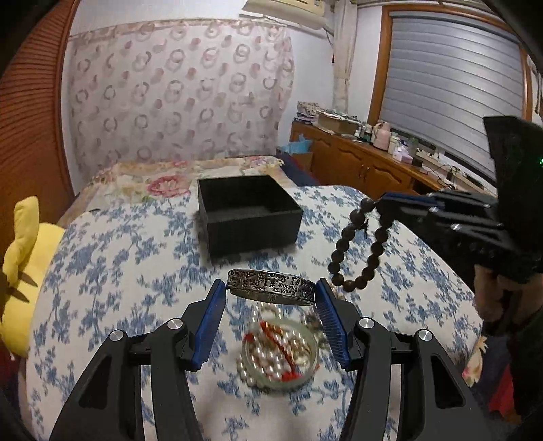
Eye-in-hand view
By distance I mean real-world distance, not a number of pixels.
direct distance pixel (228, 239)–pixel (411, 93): 2.04 m.
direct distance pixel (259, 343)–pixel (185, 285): 0.11 m.
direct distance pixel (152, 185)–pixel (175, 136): 1.00 m.
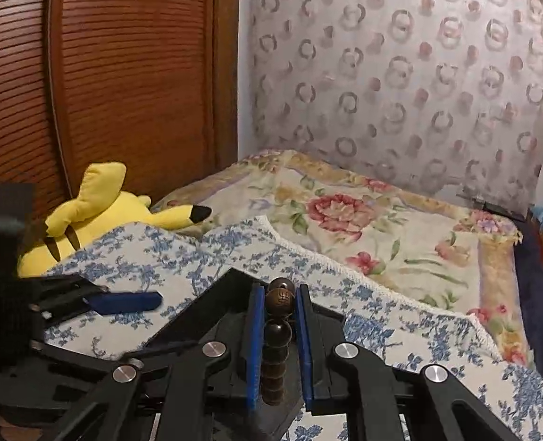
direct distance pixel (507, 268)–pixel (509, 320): 0.28 m.
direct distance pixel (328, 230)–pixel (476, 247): 0.56 m.
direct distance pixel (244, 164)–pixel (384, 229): 0.72 m.
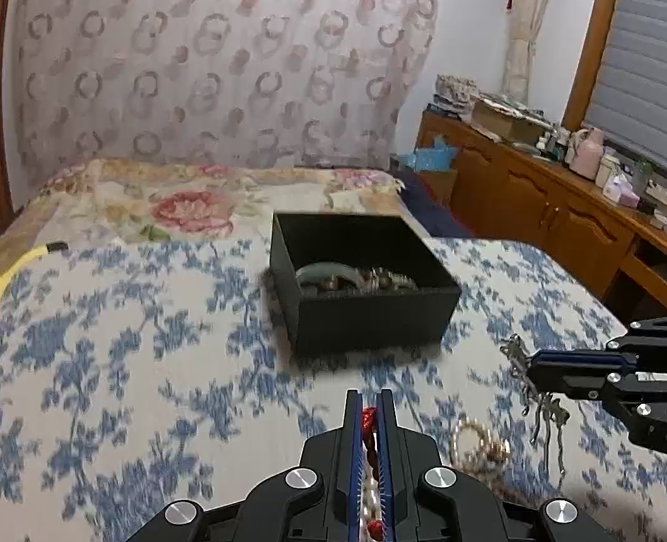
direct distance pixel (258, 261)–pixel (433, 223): 0.98 m.
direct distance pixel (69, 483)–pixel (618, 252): 1.55 m.
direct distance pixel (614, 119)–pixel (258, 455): 2.13 m.
